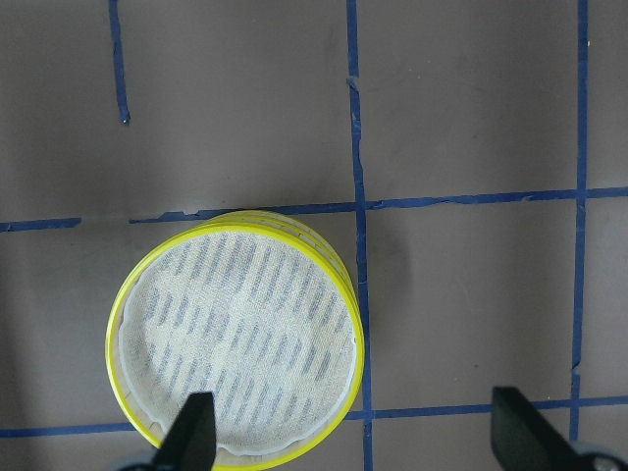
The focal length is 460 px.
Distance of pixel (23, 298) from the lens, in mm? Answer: 501 mm
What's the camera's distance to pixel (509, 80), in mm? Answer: 464 mm
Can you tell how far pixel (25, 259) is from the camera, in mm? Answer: 495 mm
